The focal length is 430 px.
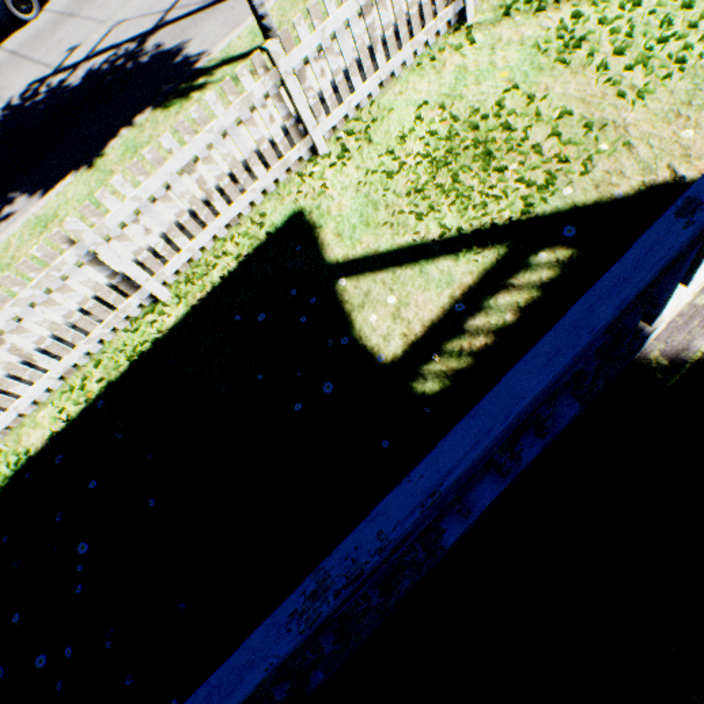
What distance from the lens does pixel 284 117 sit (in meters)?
4.67

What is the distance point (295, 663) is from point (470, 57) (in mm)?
5964

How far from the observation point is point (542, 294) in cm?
355

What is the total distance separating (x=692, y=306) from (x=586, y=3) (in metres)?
4.57

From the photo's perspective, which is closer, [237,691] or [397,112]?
[237,691]

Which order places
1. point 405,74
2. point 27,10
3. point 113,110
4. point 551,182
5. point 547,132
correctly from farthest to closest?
point 27,10 > point 113,110 > point 405,74 > point 547,132 > point 551,182

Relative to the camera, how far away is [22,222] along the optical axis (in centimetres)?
671

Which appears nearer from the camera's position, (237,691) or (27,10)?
(237,691)

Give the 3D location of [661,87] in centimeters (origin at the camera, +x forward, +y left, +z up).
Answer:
(401, -288, 246)

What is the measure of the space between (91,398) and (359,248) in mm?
3296

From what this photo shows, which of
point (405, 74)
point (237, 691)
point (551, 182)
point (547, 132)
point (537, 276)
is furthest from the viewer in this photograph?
point (405, 74)

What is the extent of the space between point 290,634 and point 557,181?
4.16 m

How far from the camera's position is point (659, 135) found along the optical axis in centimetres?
381

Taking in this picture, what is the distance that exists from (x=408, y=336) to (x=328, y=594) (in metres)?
2.78

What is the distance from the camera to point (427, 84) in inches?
201

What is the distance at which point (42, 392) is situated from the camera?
477cm

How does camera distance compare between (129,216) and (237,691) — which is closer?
(237,691)

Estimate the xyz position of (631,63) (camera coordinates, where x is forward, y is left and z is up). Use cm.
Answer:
(424, -276, 285)

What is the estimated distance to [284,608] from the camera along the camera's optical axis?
1.21 metres

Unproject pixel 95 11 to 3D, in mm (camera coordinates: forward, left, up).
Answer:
(9969, 5893, 7840)

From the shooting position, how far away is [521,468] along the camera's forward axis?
204 centimetres

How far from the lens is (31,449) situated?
186 inches

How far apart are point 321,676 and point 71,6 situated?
14984mm
